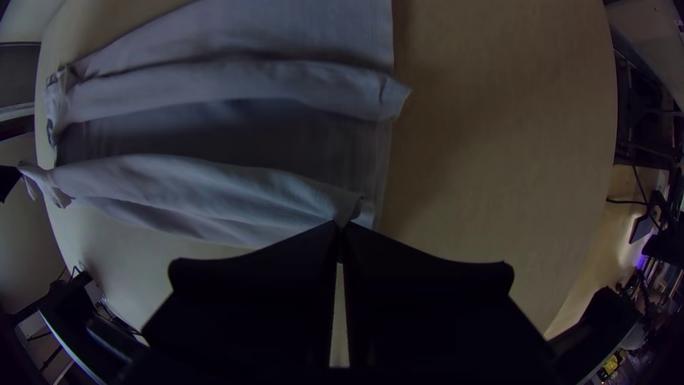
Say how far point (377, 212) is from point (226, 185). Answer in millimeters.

116mm.

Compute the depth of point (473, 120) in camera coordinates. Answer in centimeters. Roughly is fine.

17cm.

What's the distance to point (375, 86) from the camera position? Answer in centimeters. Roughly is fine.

15cm.

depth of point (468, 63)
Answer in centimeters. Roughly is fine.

16cm.

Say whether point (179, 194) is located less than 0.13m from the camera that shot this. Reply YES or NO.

NO.

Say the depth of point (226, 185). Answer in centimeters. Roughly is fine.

16cm.

